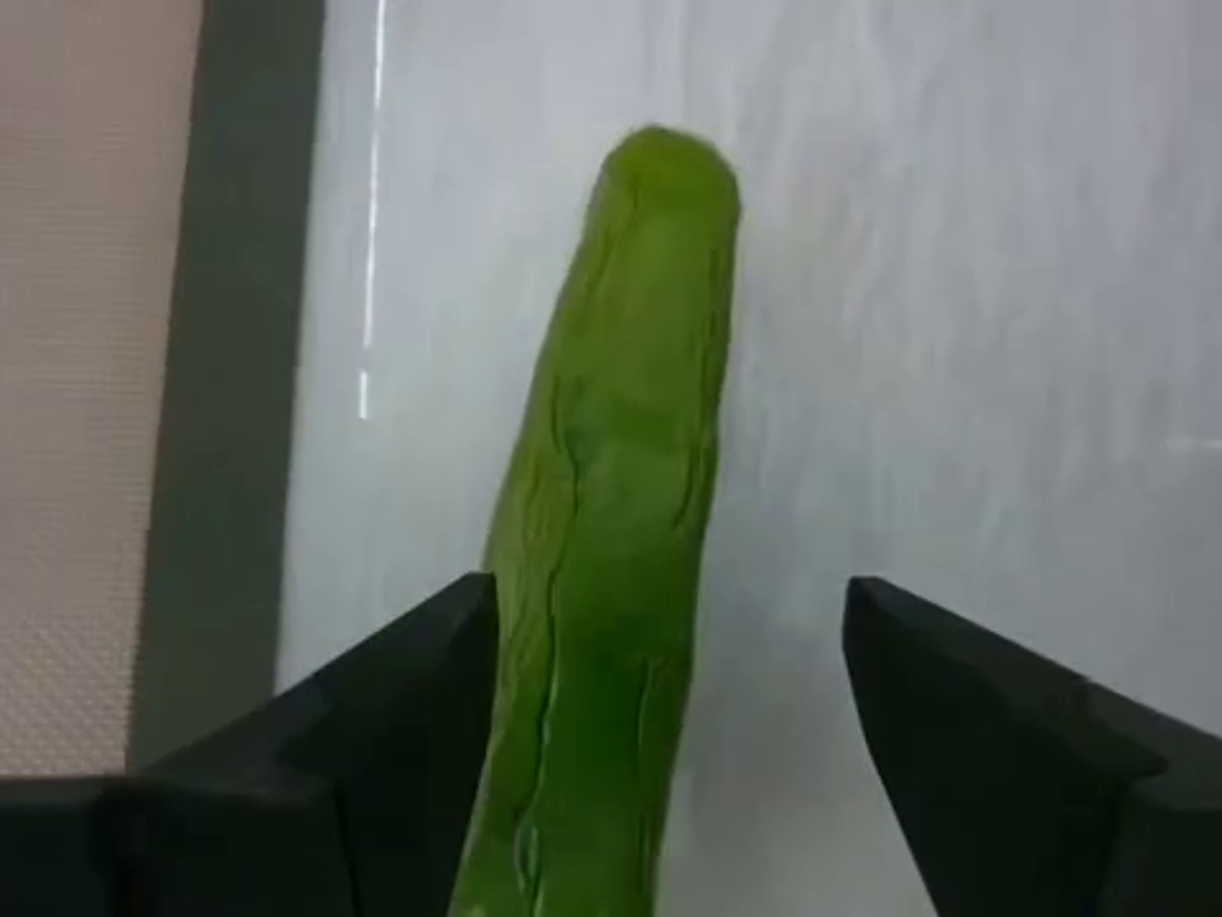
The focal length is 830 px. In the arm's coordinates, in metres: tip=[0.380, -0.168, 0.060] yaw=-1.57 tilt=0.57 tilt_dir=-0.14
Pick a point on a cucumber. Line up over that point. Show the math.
Cucumber: at (612, 467)
Where the gripper would land: (662, 613)
Error right in the image ≈ -0.008 m
Error up in the image ≈ 0.021 m
Image right, in the arm's axes = (cos(yaw), sin(yaw)) = (cos(-1.57), sin(-1.57)) = (0.001, -1.000)
Image up, in the arm's axes = (-sin(yaw), cos(yaw)) = (1.000, 0.001)
Move = error right × image right + error up × image up = -0.008 × (0.001, -1.000) + 0.021 × (1.000, 0.001) = (0.021, 0.008) m
New position = tip + move = (0.380, -0.168) + (0.021, 0.008) = (0.401, -0.160) m
Length of the move = √(0.021² + 0.008²) = 0.022 m
Already lined up (within 0.02 m)? 0.022 ≥ 0.02, so no
